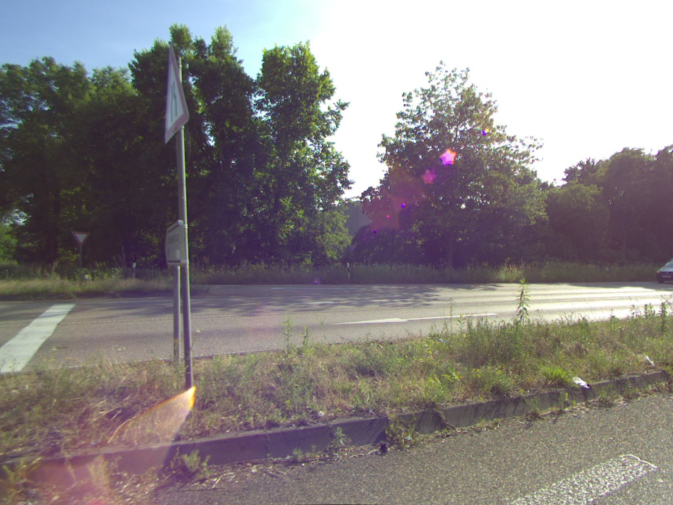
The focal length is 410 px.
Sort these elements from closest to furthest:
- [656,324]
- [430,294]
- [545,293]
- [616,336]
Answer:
[616,336] → [656,324] → [430,294] → [545,293]

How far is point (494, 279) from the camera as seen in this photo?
2370 centimetres

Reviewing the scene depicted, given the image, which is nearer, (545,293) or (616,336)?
(616,336)

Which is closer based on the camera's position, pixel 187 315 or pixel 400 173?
pixel 187 315

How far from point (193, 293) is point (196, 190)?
12.9 meters

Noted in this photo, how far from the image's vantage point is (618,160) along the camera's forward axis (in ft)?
122

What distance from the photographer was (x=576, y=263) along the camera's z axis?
92.5ft

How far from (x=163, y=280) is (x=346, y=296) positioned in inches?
246

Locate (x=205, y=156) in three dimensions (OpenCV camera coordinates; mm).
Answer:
(-9136, -6420, 29131)

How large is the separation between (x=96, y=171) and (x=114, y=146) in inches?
291

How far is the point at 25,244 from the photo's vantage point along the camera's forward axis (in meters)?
32.5

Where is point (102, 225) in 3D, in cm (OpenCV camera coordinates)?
(-1505, -169, 2696)

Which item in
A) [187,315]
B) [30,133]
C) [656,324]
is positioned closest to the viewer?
[656,324]

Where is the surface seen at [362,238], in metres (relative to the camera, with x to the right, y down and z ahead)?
(2.08, -1.04, 32.76)

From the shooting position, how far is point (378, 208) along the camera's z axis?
95.5 ft

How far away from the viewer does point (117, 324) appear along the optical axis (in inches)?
307

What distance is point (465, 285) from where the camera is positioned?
61.9 feet

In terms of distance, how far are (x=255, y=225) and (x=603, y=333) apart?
2756 cm

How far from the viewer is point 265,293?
13595mm

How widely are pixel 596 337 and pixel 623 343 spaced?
39 centimetres

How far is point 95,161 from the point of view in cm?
2770

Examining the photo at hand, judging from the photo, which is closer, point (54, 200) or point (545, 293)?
point (545, 293)

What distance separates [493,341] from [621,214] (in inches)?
1606
